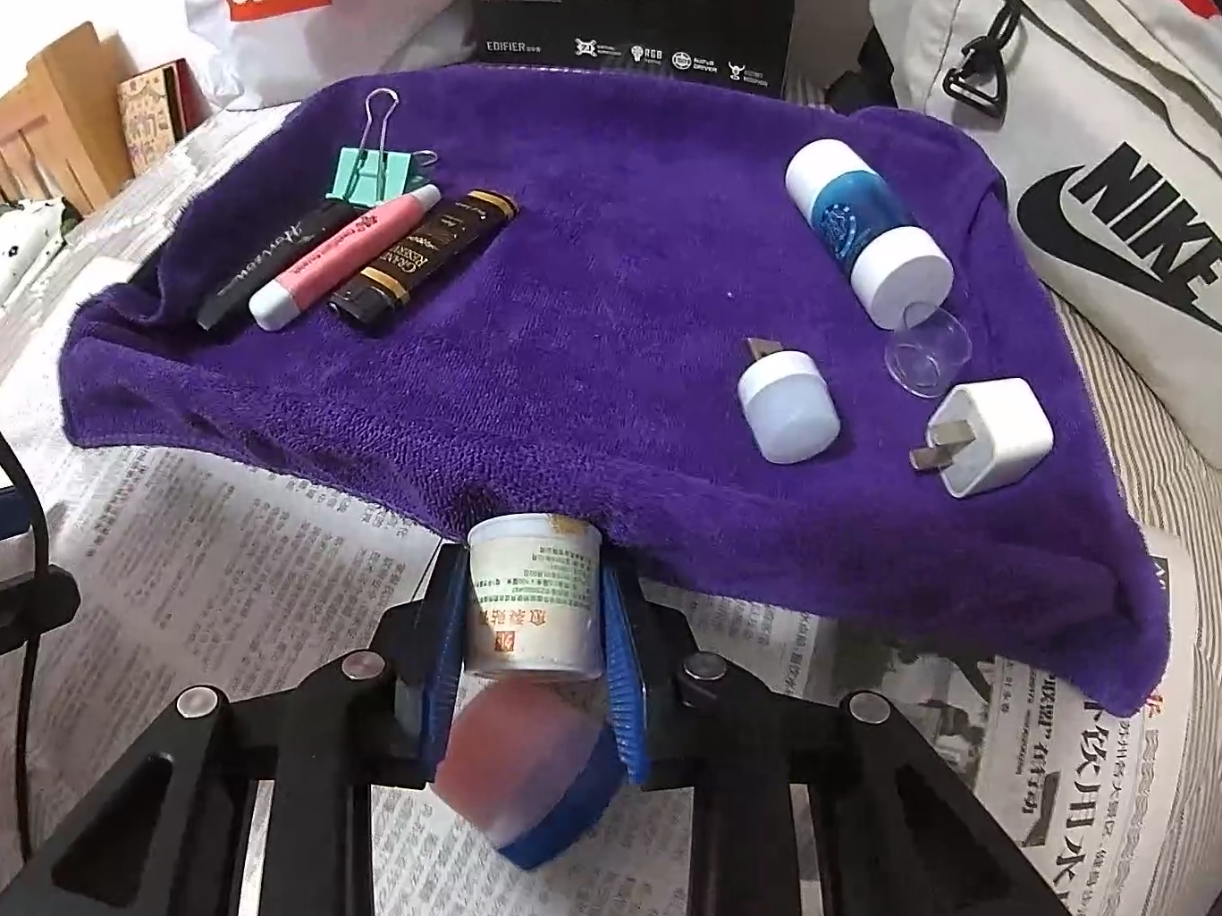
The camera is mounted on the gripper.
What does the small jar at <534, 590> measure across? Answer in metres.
Around 0.025 metres across.
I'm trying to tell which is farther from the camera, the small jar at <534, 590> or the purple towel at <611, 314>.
The purple towel is the more distant one.
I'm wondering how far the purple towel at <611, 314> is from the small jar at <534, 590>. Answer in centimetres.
Close to 10.1 centimetres.
